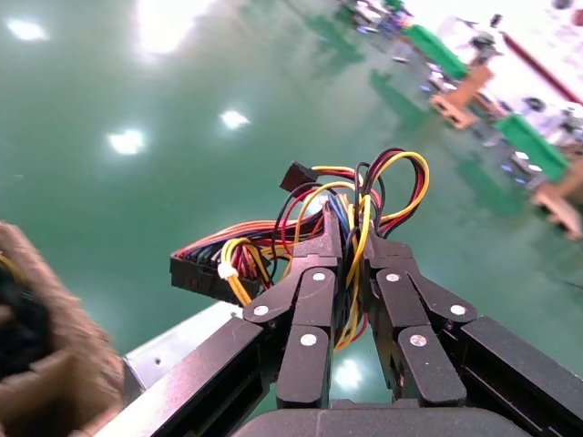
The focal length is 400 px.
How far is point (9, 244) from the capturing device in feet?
1.53

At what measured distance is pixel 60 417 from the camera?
0.46 m

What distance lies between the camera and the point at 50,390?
1.440 ft

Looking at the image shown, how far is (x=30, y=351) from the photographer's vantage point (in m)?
0.45

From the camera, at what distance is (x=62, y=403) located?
459 millimetres

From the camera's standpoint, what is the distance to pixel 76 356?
17.27 inches

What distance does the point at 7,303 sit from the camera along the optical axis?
43.7cm

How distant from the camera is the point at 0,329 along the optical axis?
1.440 feet

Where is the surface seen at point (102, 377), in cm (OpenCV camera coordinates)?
(-19.5, 16.5, 42.3)

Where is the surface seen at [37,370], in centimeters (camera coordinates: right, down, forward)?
(-25.6, 15.4, 41.8)

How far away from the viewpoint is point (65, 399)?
45.7 centimetres
